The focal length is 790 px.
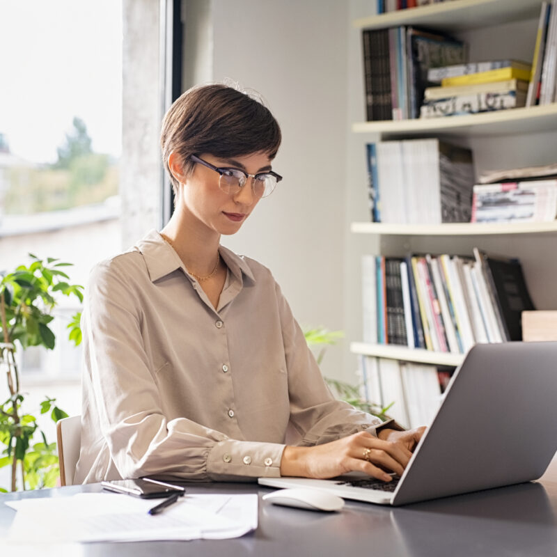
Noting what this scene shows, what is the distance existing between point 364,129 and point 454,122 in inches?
13.4

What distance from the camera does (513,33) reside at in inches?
106

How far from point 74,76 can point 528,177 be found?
4.72 feet

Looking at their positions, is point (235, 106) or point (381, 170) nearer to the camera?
point (235, 106)

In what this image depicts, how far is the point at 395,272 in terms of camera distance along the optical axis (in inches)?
107

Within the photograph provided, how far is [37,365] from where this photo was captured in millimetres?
2406

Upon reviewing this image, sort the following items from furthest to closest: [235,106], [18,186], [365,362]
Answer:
1. [365,362]
2. [18,186]
3. [235,106]

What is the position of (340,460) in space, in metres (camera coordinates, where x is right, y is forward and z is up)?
(0.09, 1.12, -0.26)

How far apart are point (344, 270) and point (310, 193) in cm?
35

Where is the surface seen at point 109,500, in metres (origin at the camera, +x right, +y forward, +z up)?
(-0.22, 1.02, -0.29)

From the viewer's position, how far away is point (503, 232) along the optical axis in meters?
2.42

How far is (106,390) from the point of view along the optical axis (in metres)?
1.27

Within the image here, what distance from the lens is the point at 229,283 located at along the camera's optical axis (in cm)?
163

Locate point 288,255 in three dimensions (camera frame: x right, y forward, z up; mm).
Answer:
(37, 2906, 86)

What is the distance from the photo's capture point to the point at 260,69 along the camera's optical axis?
2.78 m

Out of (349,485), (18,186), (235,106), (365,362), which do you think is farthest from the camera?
(365,362)

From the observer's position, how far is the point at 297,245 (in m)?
2.94

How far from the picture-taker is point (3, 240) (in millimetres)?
2324

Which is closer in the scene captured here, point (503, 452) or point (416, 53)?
point (503, 452)

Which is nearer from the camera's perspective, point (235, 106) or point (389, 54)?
point (235, 106)

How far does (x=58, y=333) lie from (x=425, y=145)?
1353 millimetres

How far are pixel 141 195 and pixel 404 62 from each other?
3.29 ft

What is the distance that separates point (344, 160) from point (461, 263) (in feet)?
2.40
